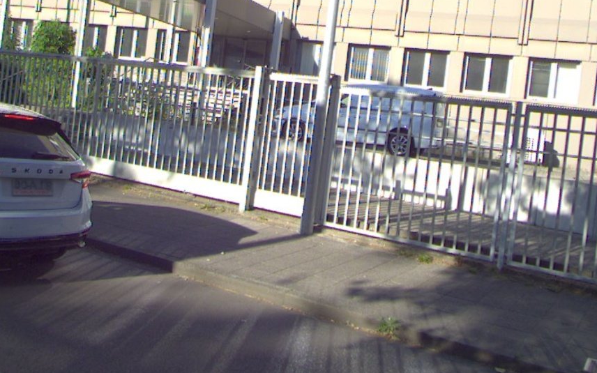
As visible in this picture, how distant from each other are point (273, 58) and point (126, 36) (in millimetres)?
9817

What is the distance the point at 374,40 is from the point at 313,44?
9.06 ft

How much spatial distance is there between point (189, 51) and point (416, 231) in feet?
74.6

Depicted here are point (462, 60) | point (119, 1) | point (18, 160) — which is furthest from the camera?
point (462, 60)

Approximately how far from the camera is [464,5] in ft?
88.8

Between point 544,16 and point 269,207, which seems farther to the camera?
point 544,16

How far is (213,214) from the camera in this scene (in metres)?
9.75

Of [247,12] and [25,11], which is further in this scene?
[25,11]

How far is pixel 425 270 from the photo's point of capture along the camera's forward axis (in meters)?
8.06

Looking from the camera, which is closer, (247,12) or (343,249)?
(343,249)

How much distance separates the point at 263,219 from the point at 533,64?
20004 mm

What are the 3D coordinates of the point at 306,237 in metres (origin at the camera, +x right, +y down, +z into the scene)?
(0.09, 0.62, 8.93)

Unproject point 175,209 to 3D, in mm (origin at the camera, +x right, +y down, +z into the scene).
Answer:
(-1763, 314, 9732)

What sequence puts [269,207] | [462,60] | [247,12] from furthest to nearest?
1. [462,60]
2. [247,12]
3. [269,207]

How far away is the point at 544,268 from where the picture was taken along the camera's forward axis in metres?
8.54

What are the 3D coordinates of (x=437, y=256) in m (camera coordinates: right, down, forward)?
(1.64, 0.80, 8.51)

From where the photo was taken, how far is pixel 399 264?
26.6 feet

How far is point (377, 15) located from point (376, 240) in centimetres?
2066

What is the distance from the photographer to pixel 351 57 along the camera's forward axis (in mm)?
28943

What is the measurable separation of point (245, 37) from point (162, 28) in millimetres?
4471

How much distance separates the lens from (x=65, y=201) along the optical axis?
19.0 feet

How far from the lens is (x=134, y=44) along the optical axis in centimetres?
3255

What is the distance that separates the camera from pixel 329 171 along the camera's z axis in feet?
31.7
